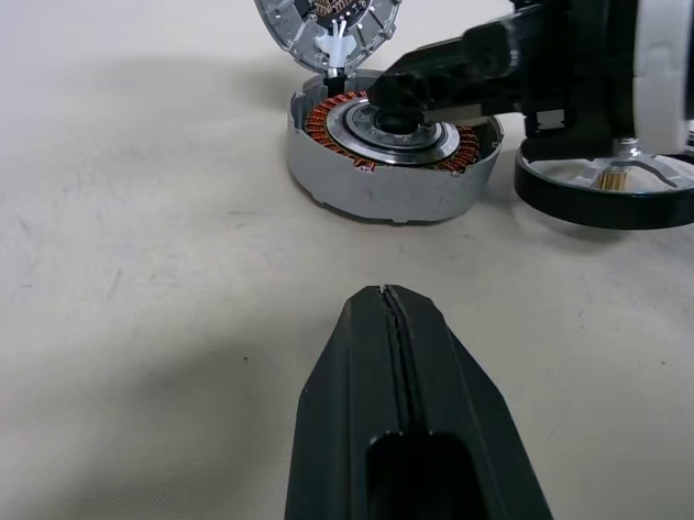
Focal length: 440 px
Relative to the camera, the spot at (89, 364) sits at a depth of 12.7 centimetres.
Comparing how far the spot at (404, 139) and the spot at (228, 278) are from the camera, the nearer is the spot at (228, 278).
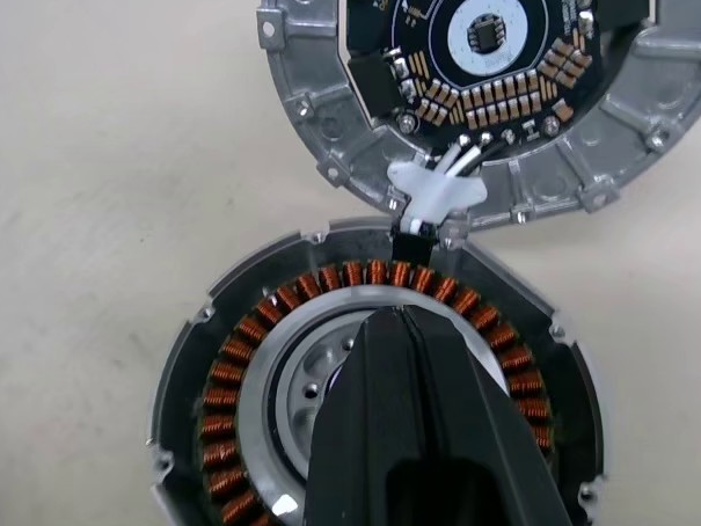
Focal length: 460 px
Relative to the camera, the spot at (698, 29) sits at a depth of 8.7 centimetres.
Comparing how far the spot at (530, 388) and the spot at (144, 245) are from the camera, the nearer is the spot at (530, 388).
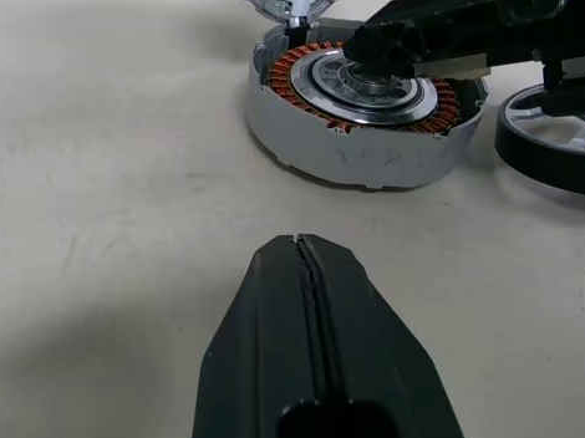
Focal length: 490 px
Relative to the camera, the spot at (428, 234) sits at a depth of 18.0 centimetres.
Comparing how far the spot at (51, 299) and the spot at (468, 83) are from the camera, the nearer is the spot at (51, 299).
